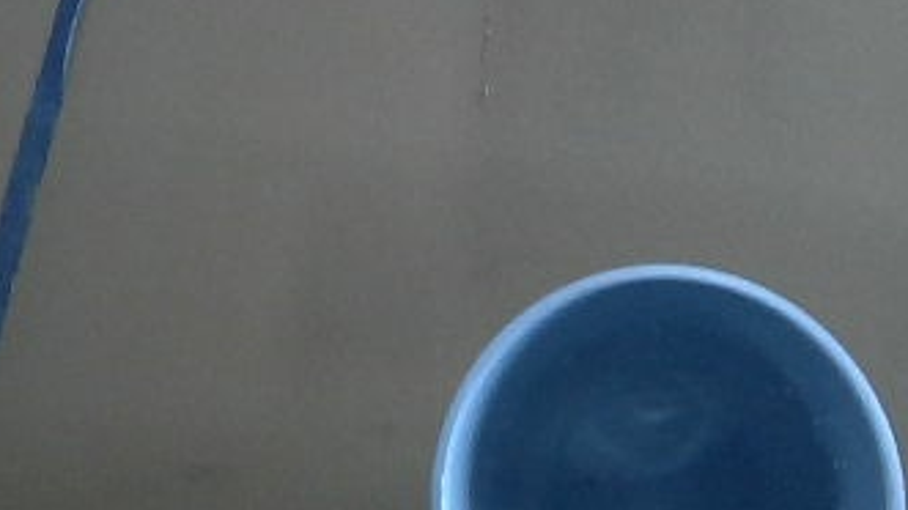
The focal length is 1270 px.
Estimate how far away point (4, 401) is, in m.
0.336
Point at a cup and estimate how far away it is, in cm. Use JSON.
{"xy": [673, 508], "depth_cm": 29.1}
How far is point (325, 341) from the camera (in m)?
0.332
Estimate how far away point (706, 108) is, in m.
0.342
